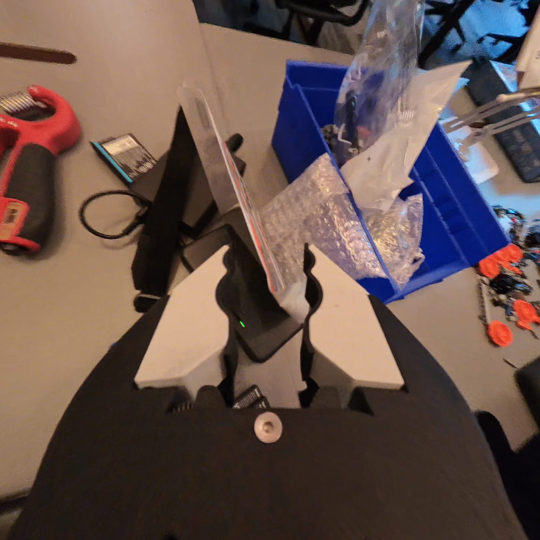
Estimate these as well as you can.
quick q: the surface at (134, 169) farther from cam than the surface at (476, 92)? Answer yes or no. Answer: No.
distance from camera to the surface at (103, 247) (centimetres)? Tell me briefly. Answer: About 21.0 centimetres from the camera.
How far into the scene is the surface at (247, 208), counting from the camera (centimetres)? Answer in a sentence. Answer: The surface at (247, 208) sits about 16.2 centimetres away.
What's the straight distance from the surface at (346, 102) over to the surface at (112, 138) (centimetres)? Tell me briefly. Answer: Approximately 24.9 centimetres.
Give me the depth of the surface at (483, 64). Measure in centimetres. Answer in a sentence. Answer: That's 58.4 centimetres.
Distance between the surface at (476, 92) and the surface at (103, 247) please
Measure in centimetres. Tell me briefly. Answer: 92.7 centimetres
